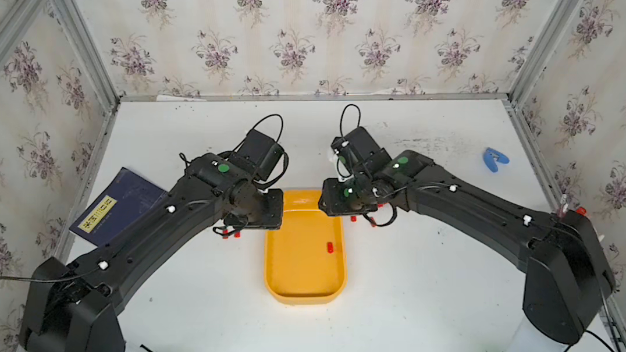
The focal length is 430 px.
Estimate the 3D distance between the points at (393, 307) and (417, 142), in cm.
44.8
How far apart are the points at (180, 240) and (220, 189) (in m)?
0.079
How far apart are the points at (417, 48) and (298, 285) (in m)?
0.697
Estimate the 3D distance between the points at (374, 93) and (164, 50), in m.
0.608
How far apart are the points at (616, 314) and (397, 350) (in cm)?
47.7
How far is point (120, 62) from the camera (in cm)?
117.3
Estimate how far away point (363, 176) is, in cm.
70.5
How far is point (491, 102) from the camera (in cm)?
125.7
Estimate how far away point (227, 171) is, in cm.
57.4
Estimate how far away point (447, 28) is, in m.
1.114
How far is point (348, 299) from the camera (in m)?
0.870
